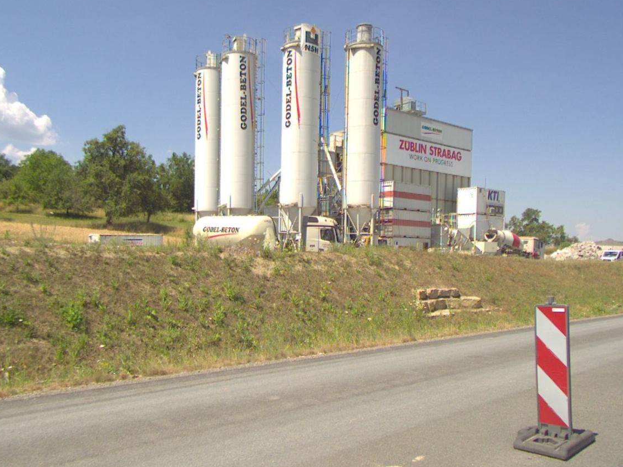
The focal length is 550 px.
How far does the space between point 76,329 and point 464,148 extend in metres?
63.0

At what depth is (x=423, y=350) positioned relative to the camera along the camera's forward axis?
34.3 feet

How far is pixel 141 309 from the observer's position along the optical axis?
1176 cm

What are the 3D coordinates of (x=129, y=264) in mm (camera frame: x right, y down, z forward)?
(-4452, 715, 13111)

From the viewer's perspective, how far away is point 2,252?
36.8ft

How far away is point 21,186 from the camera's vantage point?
75024 mm

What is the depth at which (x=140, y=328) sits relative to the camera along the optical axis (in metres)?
11.2

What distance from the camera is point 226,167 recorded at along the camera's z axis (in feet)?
145

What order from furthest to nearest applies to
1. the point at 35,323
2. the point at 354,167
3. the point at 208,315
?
the point at 354,167, the point at 208,315, the point at 35,323

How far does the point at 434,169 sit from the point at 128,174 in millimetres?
35448

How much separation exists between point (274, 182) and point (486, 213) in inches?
1081

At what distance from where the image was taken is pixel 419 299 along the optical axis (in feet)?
62.5

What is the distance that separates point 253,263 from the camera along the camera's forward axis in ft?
52.3

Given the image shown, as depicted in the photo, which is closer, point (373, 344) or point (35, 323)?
point (35, 323)

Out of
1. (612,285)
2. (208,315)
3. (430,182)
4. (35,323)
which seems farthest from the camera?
(430,182)

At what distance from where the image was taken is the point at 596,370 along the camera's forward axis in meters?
8.52

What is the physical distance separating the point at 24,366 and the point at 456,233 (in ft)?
164

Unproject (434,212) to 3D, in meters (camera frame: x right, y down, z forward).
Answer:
(13.82, -2.21, 64.41)

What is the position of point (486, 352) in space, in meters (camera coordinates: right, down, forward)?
(3.18, 2.10, 10.27)

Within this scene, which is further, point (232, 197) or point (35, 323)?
point (232, 197)

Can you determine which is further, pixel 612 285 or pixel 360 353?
pixel 612 285

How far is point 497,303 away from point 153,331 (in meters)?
15.3

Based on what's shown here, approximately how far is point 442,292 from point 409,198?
3532 centimetres
